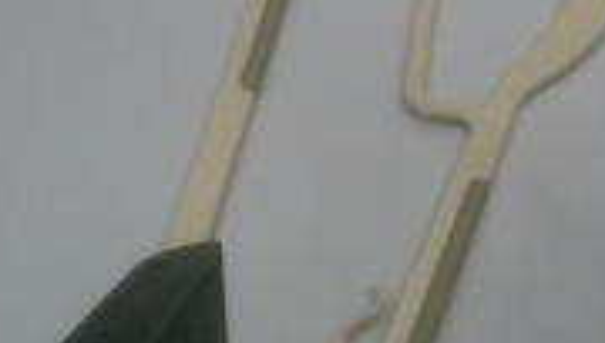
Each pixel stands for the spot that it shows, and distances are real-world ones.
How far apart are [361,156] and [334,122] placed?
15mm

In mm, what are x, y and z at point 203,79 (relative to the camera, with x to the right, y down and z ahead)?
(-31, -29, 242)

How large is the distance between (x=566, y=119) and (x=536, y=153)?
0.056ft

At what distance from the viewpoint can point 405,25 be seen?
250 mm

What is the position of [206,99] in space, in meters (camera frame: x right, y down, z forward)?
(-0.029, -0.022, 0.236)

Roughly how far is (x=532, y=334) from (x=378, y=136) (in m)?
0.076

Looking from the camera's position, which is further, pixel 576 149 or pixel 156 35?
pixel 156 35

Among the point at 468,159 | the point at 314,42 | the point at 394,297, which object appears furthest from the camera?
the point at 314,42

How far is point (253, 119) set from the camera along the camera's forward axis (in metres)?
0.230

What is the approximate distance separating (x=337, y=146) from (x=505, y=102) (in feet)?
0.179

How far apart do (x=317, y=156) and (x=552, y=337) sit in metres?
0.086

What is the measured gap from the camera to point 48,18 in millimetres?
263

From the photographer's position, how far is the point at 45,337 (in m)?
0.193

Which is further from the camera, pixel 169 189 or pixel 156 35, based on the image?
pixel 156 35

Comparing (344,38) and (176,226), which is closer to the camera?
(176,226)

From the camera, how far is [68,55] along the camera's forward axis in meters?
0.252

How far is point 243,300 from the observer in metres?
0.194

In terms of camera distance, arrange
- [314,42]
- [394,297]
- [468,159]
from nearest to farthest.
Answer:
[394,297]
[468,159]
[314,42]

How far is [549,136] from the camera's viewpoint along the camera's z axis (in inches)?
8.56

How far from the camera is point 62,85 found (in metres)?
0.244

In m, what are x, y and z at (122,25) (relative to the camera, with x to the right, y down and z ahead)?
(-0.059, -0.048, 0.259)

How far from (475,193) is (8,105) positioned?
14.6cm

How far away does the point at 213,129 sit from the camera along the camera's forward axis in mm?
227
